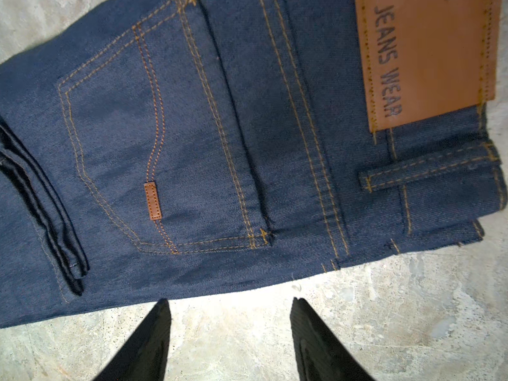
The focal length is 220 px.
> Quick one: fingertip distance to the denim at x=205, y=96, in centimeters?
12.1 cm.
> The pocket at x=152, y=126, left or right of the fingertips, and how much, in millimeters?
Left 57 mm.
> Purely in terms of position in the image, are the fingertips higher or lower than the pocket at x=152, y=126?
Lower.
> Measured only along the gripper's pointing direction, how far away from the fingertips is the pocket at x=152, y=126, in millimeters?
104 mm.
